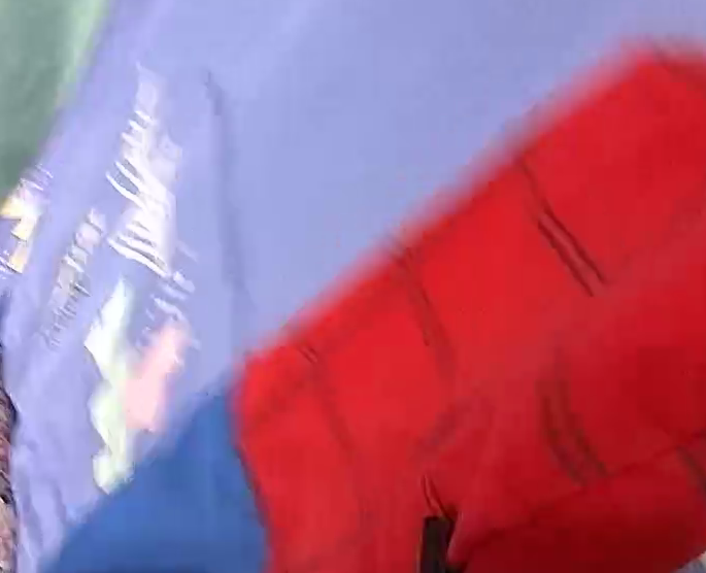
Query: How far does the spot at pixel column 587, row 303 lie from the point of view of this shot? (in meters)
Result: 0.134 m.
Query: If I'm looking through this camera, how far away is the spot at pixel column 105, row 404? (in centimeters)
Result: 45.2 cm.
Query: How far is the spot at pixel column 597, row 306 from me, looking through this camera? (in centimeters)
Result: 13.0 cm.
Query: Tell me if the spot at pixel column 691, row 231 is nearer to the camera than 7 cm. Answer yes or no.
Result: No.
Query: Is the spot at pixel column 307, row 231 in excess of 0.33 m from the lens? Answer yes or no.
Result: No.
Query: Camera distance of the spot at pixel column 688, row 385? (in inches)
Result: 4.2 in.
